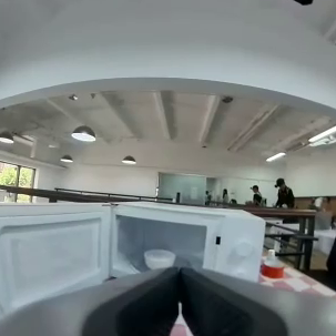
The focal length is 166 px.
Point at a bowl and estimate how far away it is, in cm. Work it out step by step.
Pixel: (160, 260)
Opposite edges: (144, 260), (174, 260)
Size in pixels = 174 - 144 = 30 px
Actual size ≈ 9.2 cm
Distance from the camera = focal length × actual size / size in pixels = 166 × 9.2 / 30 = 50.9 cm
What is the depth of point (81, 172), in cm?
547.4
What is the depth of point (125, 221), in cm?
57.3
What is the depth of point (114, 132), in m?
5.33
